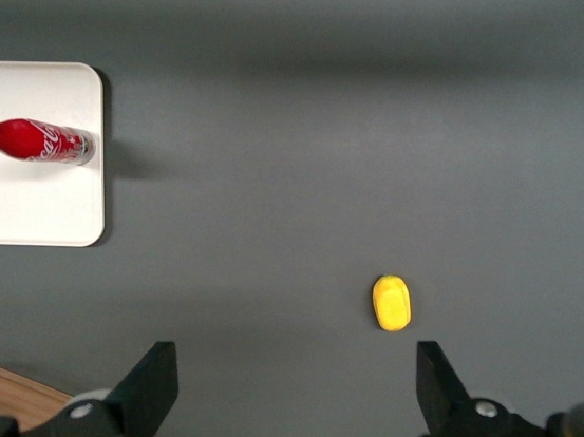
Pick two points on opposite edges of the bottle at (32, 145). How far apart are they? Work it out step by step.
Actual size ~ 5.0 cm
Opposite edges: (31, 161), (36, 120)
Size in the image = sqrt((36 - 31)**2 + (161 - 120)**2) = 41 px
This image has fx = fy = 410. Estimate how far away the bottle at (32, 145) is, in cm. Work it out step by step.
Depth = focal length * actual size / size in the image = 410 * 5.0 / 41 = 50.0 cm
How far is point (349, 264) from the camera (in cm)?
60.2
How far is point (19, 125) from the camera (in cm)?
46.5
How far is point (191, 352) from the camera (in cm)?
61.4
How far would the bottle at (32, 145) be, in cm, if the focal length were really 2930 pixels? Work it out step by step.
Depth = focal length * actual size / size in the image = 2930 * 5.0 / 41 = 357.3 cm
